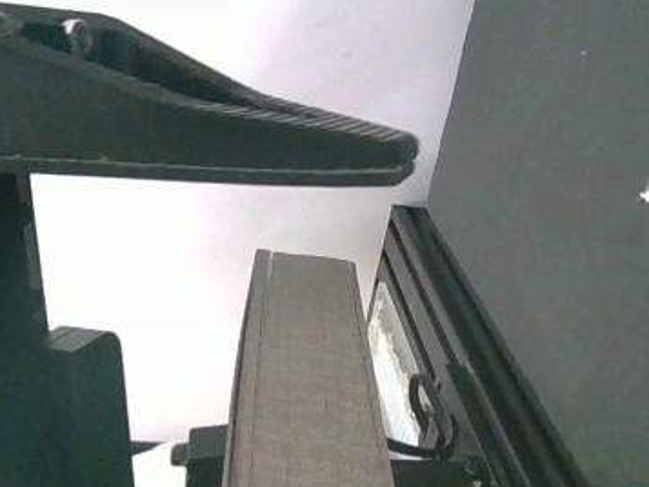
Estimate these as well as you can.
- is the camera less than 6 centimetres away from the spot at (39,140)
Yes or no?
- No.
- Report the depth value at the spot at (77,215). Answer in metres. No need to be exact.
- 0.59 metres.
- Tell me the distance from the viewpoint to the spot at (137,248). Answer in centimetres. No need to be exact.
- 61 centimetres.
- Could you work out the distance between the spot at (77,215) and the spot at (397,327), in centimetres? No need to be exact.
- 28 centimetres.
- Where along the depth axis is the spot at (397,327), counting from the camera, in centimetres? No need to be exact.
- 57 centimetres.
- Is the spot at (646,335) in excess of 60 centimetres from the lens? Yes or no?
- No.
